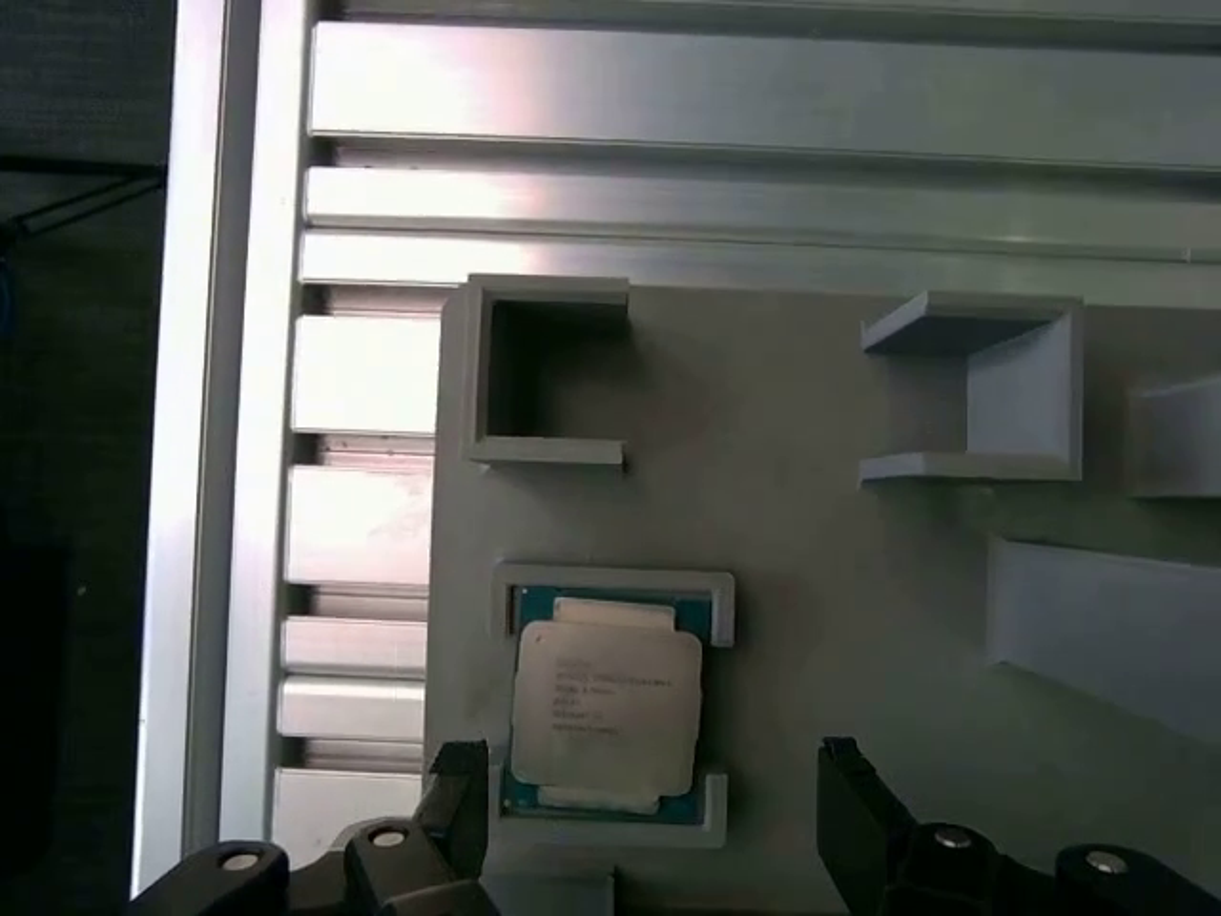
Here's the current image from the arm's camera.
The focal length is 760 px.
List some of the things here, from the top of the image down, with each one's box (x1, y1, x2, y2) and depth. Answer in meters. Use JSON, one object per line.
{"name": "gray plastic bracket", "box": [446, 275, 630, 468], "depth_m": 0.156}
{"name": "gray plastic fixture plate", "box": [425, 286, 1221, 912], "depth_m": 0.191}
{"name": "gray plastic bracket", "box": [859, 292, 1084, 483], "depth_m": 0.169}
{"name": "gray plastic bracket", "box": [1126, 374, 1221, 498], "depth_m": 0.177}
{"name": "gray plastic bracket", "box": [988, 540, 1221, 744], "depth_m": 0.138}
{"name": "gray plastic bracket", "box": [488, 563, 735, 647], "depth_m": 0.179}
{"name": "gray plastic bracket", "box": [488, 765, 729, 849], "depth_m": 0.176}

